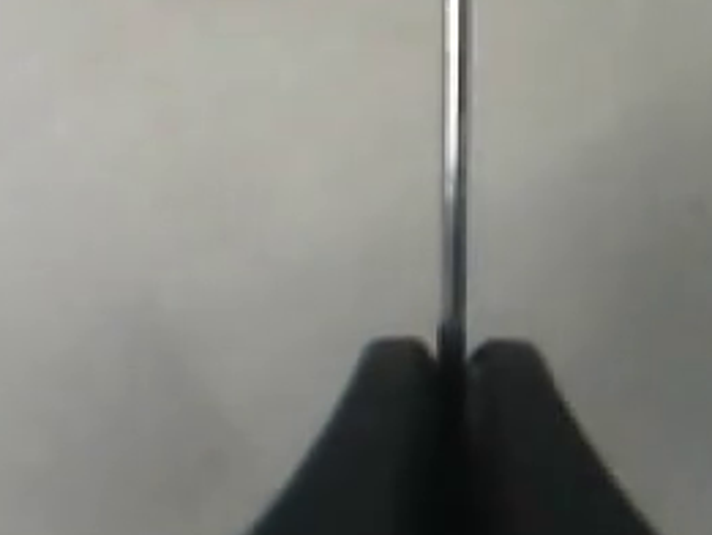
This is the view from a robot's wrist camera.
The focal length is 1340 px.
| depth at the point at <230, 200> | 168mm. |
| the point at <156, 58> z distance from camera | 167mm. |
| depth to the point at <669, 307> | 182mm. |
